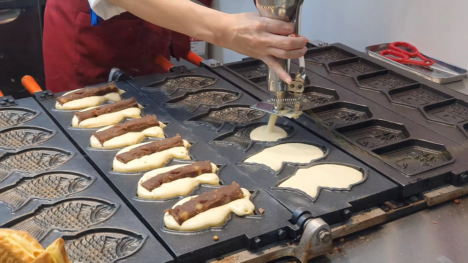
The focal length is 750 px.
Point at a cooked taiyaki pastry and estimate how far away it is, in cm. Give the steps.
Position in the image: (209, 209)
Opposite edges: (164, 221), (250, 196)
Size in the image = sqrt((250 - 164)**2 + (221 - 196)**2) = 90 px
Real size ~ 13.1 cm
Depth = focal length * real size / size in the image = 750 * 13.1 / 90 = 109.2 cm
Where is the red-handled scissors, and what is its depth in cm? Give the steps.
Position in the image: (405, 54)
Opposite edges: (382, 51), (433, 61)
Size in the image = sqrt((433 - 382)**2 + (61 - 51)**2) = 52 px
Real size ~ 11.9 cm
Depth = focal length * real size / size in the image = 750 * 11.9 / 52 = 171.6 cm
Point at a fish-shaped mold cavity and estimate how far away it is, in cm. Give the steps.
Position in the image: (64, 216)
Opposite edges: (1, 226), (118, 205)
Size in the image = sqrt((118 - 1)**2 + (226 - 205)**2) = 119 px
Real size ~ 17.7 cm
Depth = focal length * real size / size in the image = 750 * 17.7 / 119 = 111.6 cm
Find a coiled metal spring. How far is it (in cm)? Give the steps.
Position in the image: (287, 101)
Opposite edges: (266, 101), (306, 100)
Size in the image = sqrt((306 - 266)**2 + (101 - 100)**2) = 40 px
Real size ~ 7.0 cm
Depth = focal length * real size / size in the image = 750 * 7.0 / 40 = 131.2 cm
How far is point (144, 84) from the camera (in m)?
1.53
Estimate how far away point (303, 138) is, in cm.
133.3
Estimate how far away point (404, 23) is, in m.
1.70
